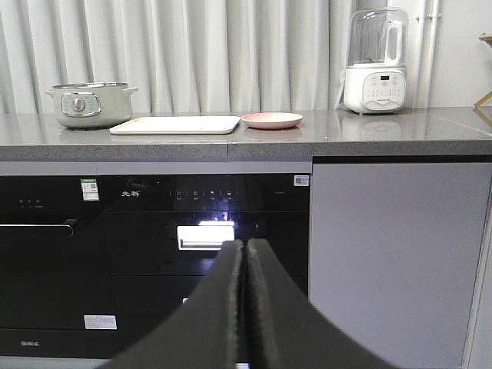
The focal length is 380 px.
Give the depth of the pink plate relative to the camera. 1.298 m
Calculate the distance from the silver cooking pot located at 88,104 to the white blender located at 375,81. 0.971 m
